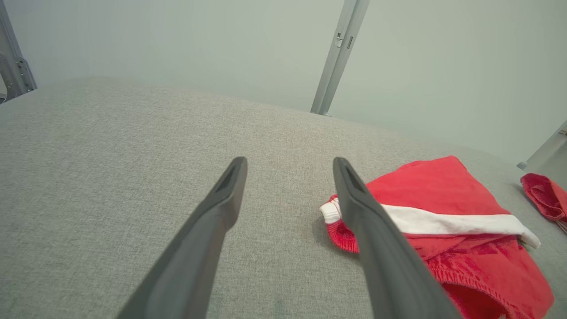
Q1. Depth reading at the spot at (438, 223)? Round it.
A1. Approx. 21 cm.

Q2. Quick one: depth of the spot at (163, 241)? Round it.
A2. Approx. 18 cm.

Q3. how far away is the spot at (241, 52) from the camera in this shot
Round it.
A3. Approx. 67 cm.

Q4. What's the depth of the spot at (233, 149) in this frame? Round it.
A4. Approx. 29 cm.

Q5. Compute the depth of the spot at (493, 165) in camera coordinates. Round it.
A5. Approx. 46 cm.

